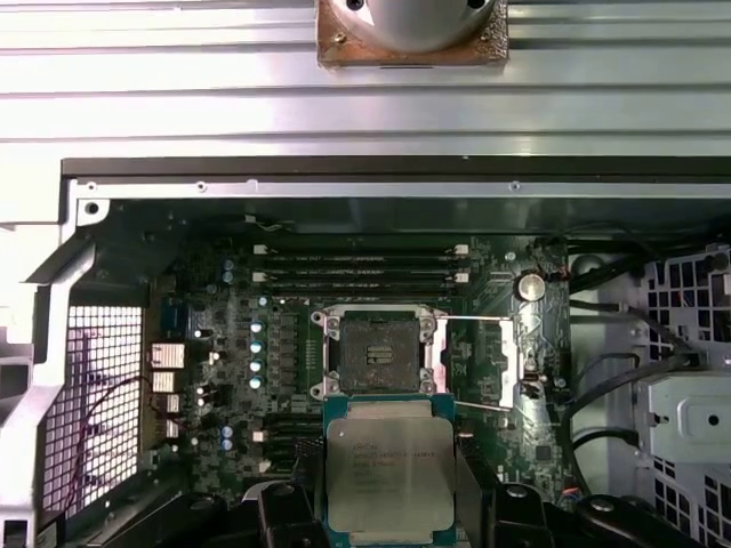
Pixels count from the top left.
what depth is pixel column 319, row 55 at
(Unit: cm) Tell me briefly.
It's about 36.7 cm away.

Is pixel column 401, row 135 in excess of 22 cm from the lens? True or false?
true

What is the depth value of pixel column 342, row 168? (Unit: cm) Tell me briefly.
The depth is 19.7 cm.

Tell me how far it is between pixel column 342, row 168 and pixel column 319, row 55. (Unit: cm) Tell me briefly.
The distance is about 21.8 cm.

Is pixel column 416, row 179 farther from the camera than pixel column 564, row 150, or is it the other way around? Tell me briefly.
I think pixel column 564, row 150.

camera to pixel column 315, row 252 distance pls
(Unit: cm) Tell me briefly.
Approximately 34.5 cm.

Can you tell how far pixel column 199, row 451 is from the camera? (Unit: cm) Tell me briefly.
Estimated at 33.7 cm.

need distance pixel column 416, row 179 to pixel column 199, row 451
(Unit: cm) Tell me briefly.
Roughly 26.6 cm in a straight line.

